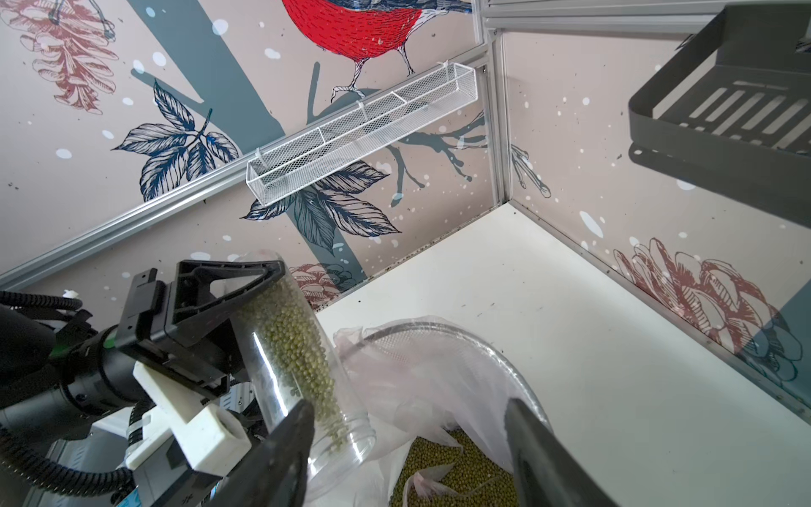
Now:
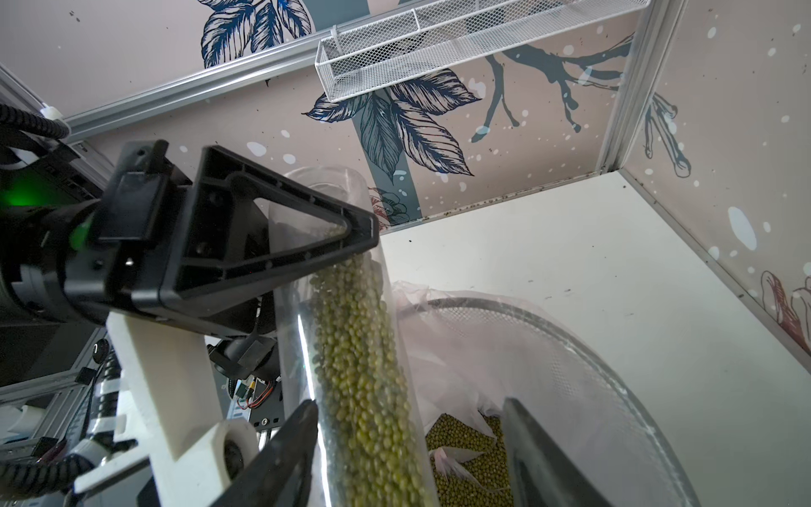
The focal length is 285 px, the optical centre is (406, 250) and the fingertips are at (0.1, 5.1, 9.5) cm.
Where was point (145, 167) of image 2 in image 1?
[147, 281]
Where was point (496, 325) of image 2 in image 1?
[418, 340]
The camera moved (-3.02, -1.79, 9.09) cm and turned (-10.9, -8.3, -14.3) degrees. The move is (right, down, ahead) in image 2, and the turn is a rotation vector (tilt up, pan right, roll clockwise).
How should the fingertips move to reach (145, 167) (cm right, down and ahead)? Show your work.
In image 1: (147, 281)
Lens distortion: small
With the camera's turn undone = (147, 281) rotated by (10.9, 8.3, 14.3) degrees = (217, 172)
Shift in x = 217 - 145 = 72 px
Pixels from centre = 217 - 406 = -189 px
Depth = (focal length * move right - pixels from centre * move ahead) / shift = (285 * (-3.02) - (-189) * 9.09) / 72 = (-860.7 - (-1718.01)) / 72 = 857.31 / 72 = 11.9 cm
Right of the camera: about -11.0 cm
Down from the camera: about -3.3 cm
From the fingertips = (right, down, depth) - fingertips = (-11.0, -3.3, 11.9) - (0.1, 5.1, 9.5) = (-11.1, -8.4, 2.4) cm
Is that point where the fingertips would close? no
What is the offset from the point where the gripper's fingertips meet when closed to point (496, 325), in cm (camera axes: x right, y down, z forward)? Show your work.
In image 1: (418, 340)
Lens distortion: small
With the camera's turn undone = (418, 340) rotated by (10.9, 8.3, 14.3) degrees = (443, 289)
Shift in x = 443 - 496 = -53 px
Pixels from centre = 443 - 406 = 37 px
Depth = (focal length * move right - pixels from centre * move ahead) / shift = (285 * (-3.02) - 37 * 9.09) / (-53) = (-860.7 - 336.33) / (-53) = -1197.03 / (-53) = 22.6 cm
Right of the camera: about 7.2 cm
Down from the camera: about 5.5 cm
From the fingertips = (right, down, depth) - fingertips = (7.2, 5.5, 22.6) - (0.1, 5.1, 9.5) = (7.1, 0.4, 13.1) cm
Is that point where the fingertips would close? no
